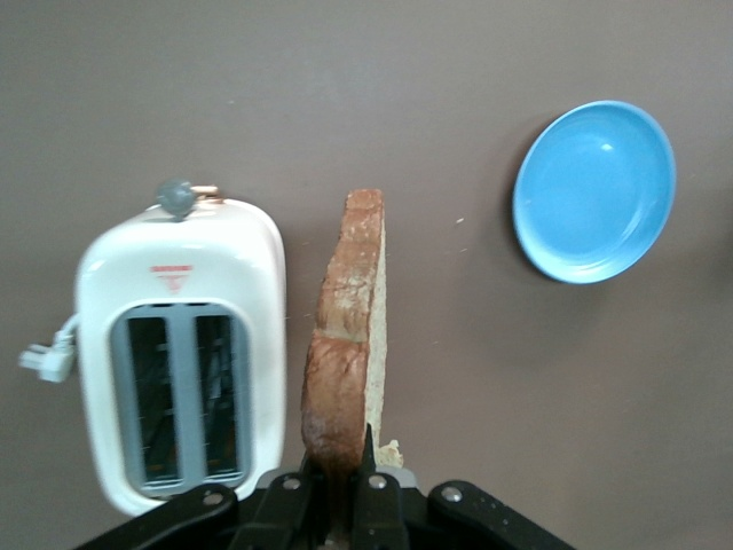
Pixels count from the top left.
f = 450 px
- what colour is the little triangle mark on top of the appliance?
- it's red.
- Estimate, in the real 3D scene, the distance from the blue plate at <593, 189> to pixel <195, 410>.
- 46.7 cm
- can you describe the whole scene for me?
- a black gripper at the bottom is holding a slice of bread upright, with its brown crust facing the camera. to the left is a white two-slot toaster with its plug lying beside it, and to the upper right is a round blue plate with nothing on it. the surface underneath is plain grey-brown with a few crumbs scattered around.
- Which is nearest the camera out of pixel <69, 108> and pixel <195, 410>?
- pixel <195, 410>
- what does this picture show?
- a black gripper holds a slice of bread over a grey-brown surface, with a white toaster on the left and a blue plate on the right.
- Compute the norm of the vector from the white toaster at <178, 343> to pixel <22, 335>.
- 23.9 cm
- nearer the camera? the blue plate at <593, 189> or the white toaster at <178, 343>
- the white toaster
